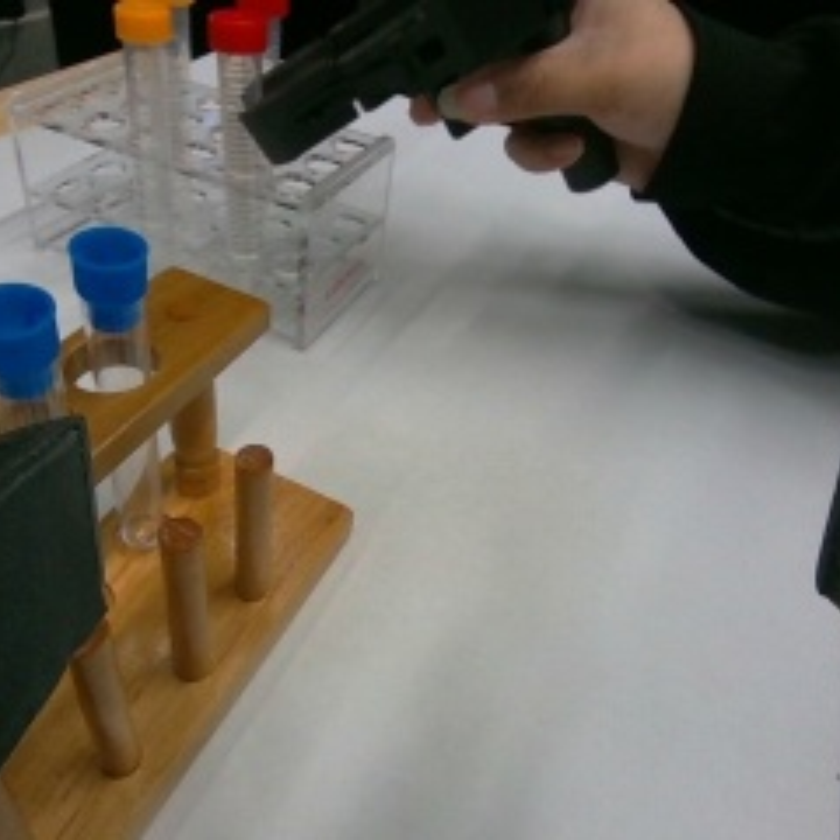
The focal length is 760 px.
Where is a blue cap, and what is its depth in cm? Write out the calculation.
Pixel: (8, 320)
Opposite edges: (10, 285), (10, 397)
Size in pixels = 397 - 285 = 112 px
Physical size ~ 2.2 cm
Depth = focal length * physical size / size in pixels = 760 * 2.2 / 112 = 14.9 cm
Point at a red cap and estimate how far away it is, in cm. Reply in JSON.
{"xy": [243, 40], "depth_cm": 27.4}
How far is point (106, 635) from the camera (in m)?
0.15
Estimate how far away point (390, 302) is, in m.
0.38
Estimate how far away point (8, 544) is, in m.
0.07
